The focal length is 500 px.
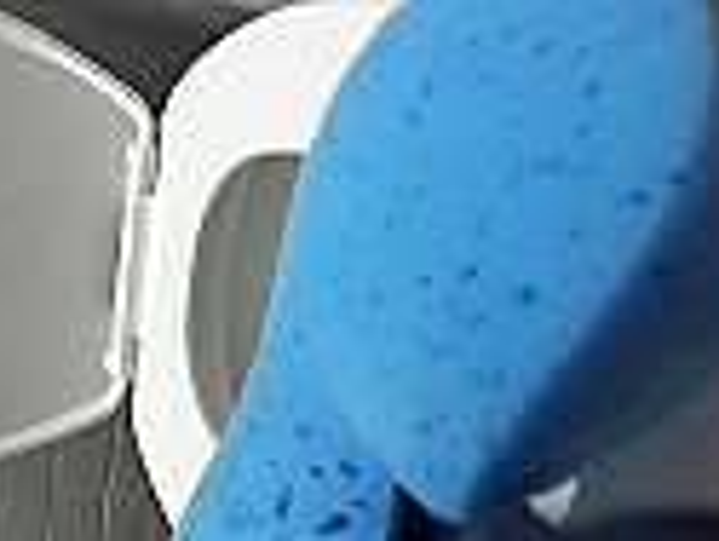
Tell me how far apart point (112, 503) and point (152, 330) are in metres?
0.526

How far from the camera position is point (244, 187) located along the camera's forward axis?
382mm

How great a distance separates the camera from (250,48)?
1.087ft

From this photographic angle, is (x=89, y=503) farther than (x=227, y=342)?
Yes

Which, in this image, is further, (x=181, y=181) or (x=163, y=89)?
(x=163, y=89)

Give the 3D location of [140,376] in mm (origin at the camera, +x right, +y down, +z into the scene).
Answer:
(-193, 94, 437)

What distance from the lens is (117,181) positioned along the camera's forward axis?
43.2 cm

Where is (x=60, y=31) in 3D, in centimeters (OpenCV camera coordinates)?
(-38.4, -30.7, 63.6)

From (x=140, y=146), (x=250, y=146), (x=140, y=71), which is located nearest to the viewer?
(x=250, y=146)

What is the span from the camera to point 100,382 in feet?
1.474

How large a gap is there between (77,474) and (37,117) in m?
0.575

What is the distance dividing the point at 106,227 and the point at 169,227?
66 mm

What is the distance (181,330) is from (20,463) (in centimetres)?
48.6

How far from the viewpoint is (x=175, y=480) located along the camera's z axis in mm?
395

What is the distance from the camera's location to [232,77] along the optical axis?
1.143 ft

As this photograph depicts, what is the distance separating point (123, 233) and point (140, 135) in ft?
0.282

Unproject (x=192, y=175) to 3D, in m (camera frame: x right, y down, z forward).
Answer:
(-0.131, -0.074, 0.391)

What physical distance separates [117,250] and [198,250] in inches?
3.67

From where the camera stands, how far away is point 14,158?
393 mm

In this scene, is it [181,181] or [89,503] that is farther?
[89,503]

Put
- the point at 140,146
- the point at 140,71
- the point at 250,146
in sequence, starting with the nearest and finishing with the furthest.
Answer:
the point at 250,146 → the point at 140,146 → the point at 140,71

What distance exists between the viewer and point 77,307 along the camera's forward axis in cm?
43.1

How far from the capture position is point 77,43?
0.651 metres
